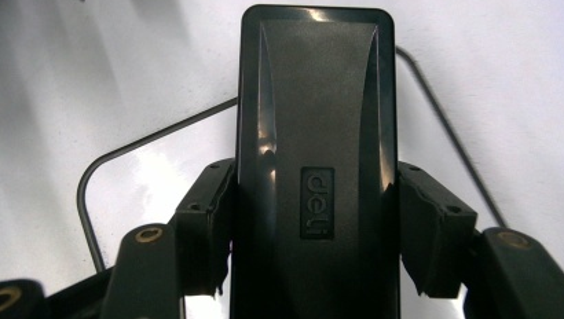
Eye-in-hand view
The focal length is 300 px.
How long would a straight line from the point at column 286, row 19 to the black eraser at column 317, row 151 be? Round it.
4 cm

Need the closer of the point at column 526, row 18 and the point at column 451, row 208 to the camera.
the point at column 451, row 208

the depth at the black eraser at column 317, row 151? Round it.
8 cm

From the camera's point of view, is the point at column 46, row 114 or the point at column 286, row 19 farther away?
the point at column 46, row 114

